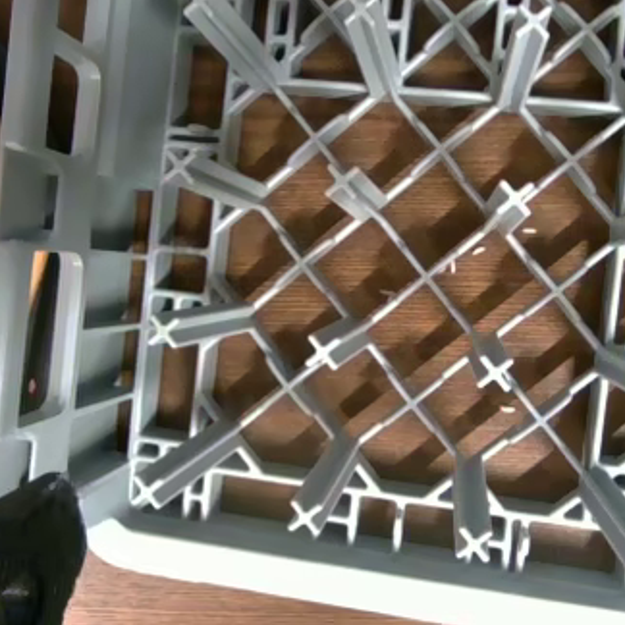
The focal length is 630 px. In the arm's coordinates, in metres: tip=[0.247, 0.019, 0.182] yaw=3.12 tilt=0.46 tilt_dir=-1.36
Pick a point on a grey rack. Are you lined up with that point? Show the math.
Grey rack: pixel (400, 321)
Where the gripper would land: (424, 364)
Gap right in the image ~ -0.010 m
Gap up in the image ~ 0.019 m
Image right, in the arm's axes = (cos(yaw), sin(yaw)) = (cos(3.12), sin(3.12)) = (-1.000, 0.022)
Image up, in the arm's axes = (-sin(yaw), cos(yaw)) = (-0.022, -1.000)
Move = gap right * image right + gap up * image up = -0.010 * (-1.000, 0.022) + 0.019 * (-0.022, -1.000) = (0.010, -0.019) m
Target = tip + move = (0.247, 0.019) + (0.010, -0.019) = (0.257, 0.000) m
Length of the move = sqrt(0.010**2 + (-0.019)**2) = 0.021 m
Lined up (within 0.02 m)? 0.021 >= 0.02, so no
